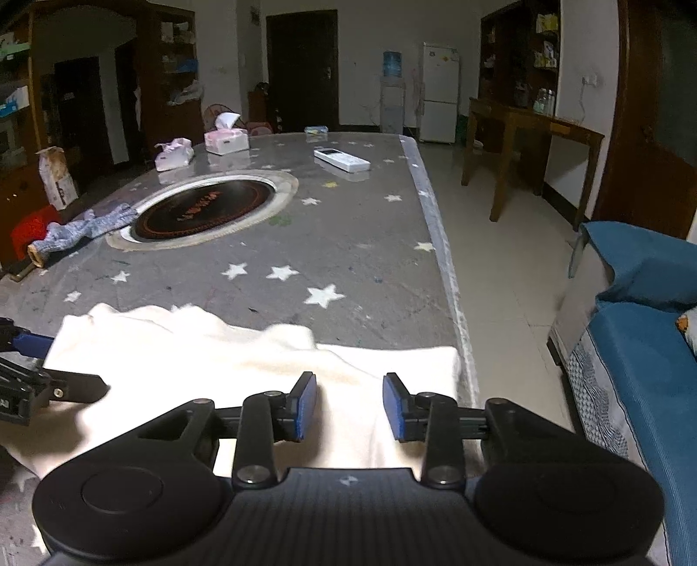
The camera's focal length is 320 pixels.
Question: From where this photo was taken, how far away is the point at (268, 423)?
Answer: 7.7 centimeters

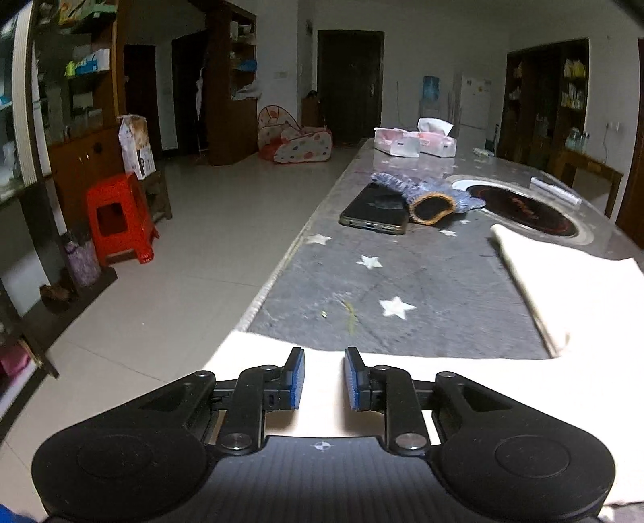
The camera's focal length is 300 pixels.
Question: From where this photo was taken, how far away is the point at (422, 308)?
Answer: 21.9 centimeters

